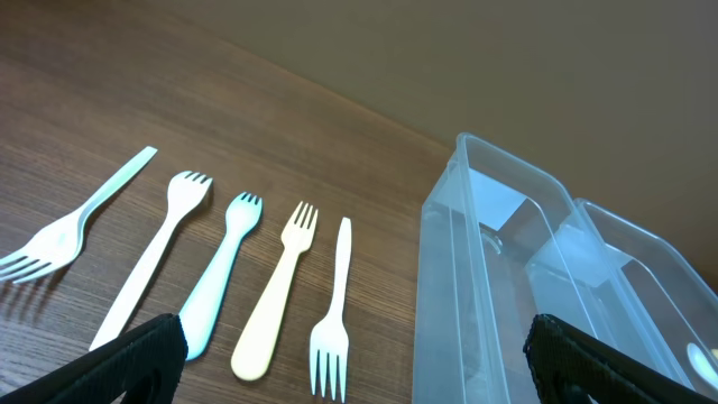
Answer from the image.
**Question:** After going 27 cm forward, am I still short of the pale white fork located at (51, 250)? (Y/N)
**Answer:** N

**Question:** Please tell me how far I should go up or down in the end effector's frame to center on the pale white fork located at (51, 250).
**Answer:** down: 4.8 cm

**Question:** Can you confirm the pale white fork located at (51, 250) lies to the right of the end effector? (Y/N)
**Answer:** N

